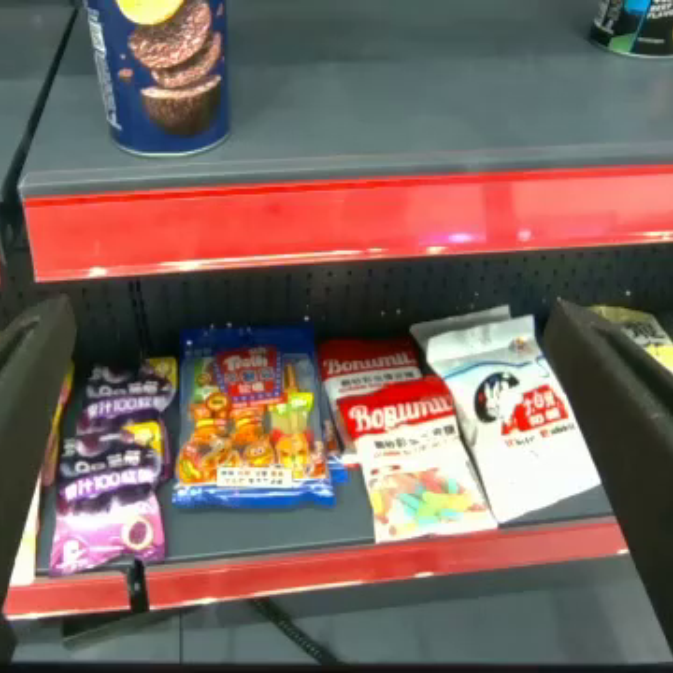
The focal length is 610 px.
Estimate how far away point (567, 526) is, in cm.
63.1
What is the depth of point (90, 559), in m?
0.584
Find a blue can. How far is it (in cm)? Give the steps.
Position in the image: (161, 75)
Endpoints: (99, 79), (225, 76)
Size in pixels = √((225 - 99)² + (79 - 76)²) = 126 px
Actual size ≈ 6.1 cm
Depth = focal length · actual size / size in pixels = 610 · 6.1 / 126 = 29.5 cm
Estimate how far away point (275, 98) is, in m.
0.368
